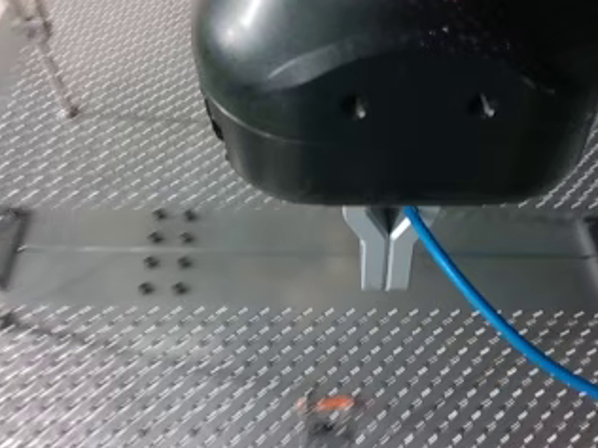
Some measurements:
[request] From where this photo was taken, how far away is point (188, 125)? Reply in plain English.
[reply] Estimated at 0.691 metres.
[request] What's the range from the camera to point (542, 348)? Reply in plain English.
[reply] About 0.512 metres.
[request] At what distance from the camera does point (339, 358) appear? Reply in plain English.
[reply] Close to 0.505 metres.
